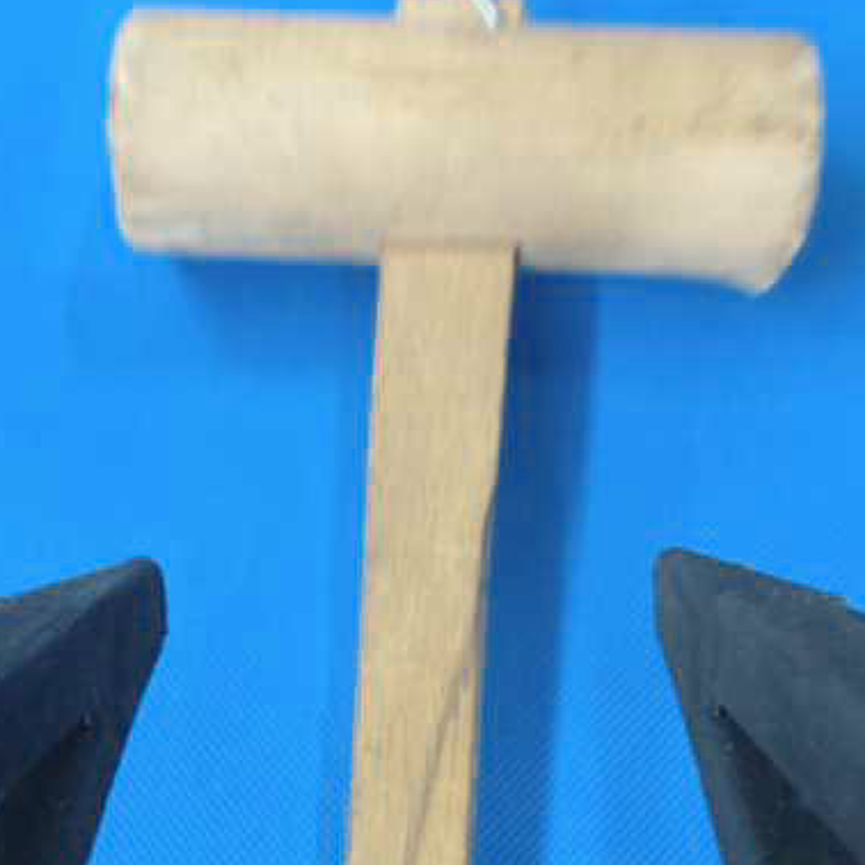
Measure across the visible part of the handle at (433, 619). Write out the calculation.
Real span ≈ 1.9 cm
Opposite edges: (362, 614), (480, 623)
Span in pixels = √((480 − 362)² + (623 − 614)²) = 118 px
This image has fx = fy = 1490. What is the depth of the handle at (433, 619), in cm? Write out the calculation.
Distance from the camera = focal length × real span ÷ span in pixels = 1490 × 1.9 ÷ 118 = 24.0 cm
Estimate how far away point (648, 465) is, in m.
0.255
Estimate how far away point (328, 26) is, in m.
0.244
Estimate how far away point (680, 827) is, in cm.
23.6
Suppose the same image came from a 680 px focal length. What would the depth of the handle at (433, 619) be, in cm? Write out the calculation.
Distance from the camera = focal length × real span ÷ span in pixels = 680 × 1.9 ÷ 118 = 10.9 cm
